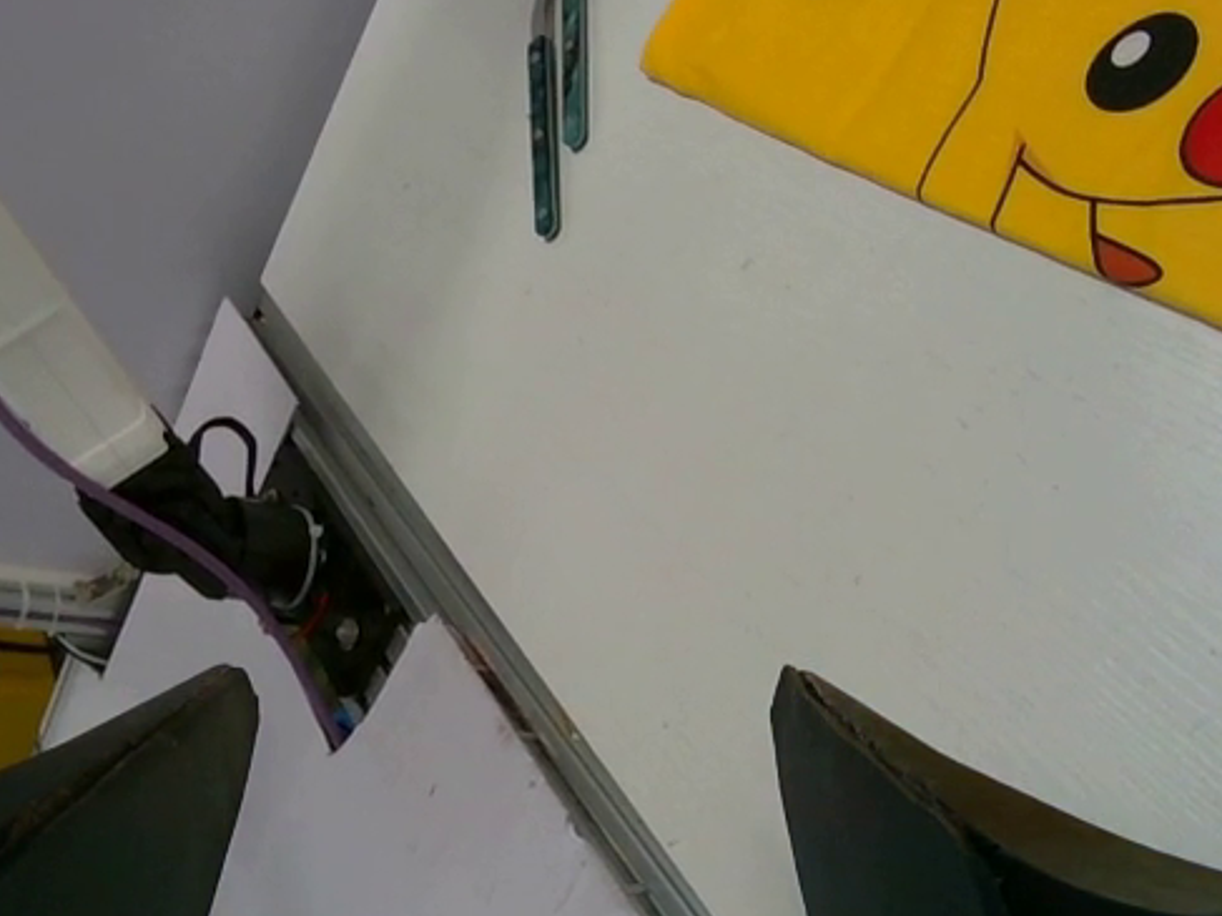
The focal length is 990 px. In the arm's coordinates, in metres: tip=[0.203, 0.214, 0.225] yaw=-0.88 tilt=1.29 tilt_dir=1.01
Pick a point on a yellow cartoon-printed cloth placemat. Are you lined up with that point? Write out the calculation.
Yellow cartoon-printed cloth placemat: at (1142, 121)
Going straight down, the gripper lands at: (1058, 761)
Offset right in the picture: about 0.051 m
Offset up in the picture: about 0.187 m
Picture right, in the arm's axes = (cos(yaw), sin(yaw)) = (cos(-0.88), sin(-0.88)) = (0.637, -0.771)
Picture up, in the arm's axes = (-sin(yaw), cos(yaw)) = (0.771, 0.637)
Move = offset right * picture right + offset up * picture up = 0.051 * (0.637, -0.771) + 0.187 * (0.771, 0.637) = (0.177, 0.080) m
New position = tip + move = (0.203, 0.214) + (0.177, 0.080) = (0.380, 0.294) m
Length of the move = sqrt(0.177^2 + 0.080^2) = 0.194 m
Lined up (within 0.02 m)? 0.194 >= 0.02, so no
